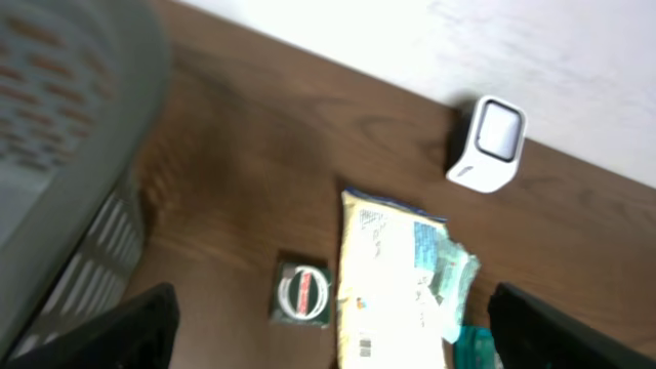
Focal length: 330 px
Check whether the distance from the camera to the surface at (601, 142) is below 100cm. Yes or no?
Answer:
yes
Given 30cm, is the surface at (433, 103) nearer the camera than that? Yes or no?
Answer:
no
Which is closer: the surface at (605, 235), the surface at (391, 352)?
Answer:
the surface at (391, 352)
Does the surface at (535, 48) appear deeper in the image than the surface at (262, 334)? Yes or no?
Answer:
yes
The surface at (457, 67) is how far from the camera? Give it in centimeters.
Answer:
about 50.8cm
